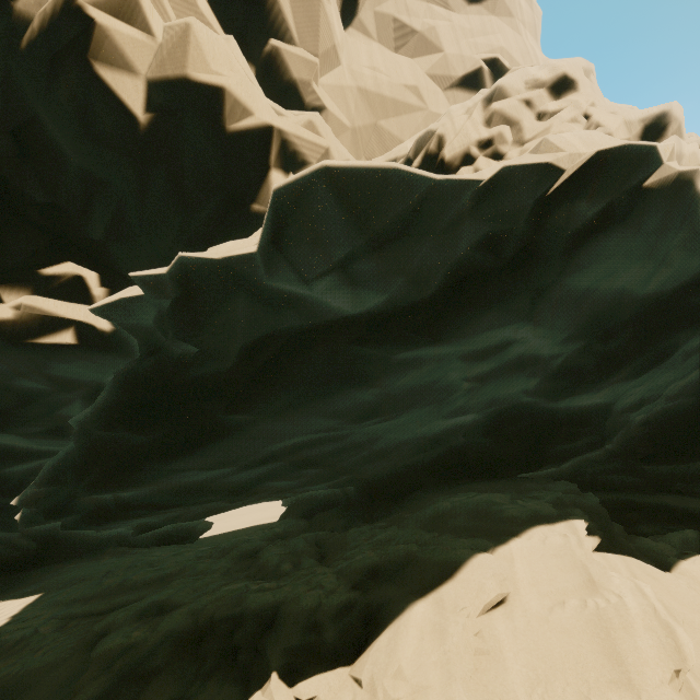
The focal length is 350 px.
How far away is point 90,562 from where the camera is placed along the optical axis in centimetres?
1142

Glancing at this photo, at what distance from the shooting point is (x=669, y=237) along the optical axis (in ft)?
20.3

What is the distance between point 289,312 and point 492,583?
5154 millimetres

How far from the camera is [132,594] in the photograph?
350 inches

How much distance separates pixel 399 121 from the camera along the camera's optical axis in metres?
16.3

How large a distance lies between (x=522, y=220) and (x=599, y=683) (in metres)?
5.71

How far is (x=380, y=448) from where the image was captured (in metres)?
10.3

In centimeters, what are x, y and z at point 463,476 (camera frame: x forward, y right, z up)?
(1267, 410, -457)

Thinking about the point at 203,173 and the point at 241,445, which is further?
the point at 203,173

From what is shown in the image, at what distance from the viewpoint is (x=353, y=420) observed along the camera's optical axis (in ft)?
23.8

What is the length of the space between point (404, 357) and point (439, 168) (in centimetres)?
545

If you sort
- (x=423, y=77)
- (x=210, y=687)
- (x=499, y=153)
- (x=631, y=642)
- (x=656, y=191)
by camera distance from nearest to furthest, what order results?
(x=631, y=642) → (x=656, y=191) → (x=210, y=687) → (x=499, y=153) → (x=423, y=77)

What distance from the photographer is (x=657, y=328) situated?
303 inches

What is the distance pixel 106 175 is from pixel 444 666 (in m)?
12.5

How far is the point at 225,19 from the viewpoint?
37.7 ft

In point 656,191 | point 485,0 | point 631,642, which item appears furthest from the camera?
point 485,0

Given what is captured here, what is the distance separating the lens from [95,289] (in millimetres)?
8836

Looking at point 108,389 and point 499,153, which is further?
point 499,153

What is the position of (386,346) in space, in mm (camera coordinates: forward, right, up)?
(5348, 560, 58)

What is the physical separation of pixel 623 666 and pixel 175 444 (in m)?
6.45

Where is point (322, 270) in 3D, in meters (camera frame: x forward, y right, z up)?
(4.11, -0.33, 0.93)

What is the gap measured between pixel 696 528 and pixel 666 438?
9.96 ft
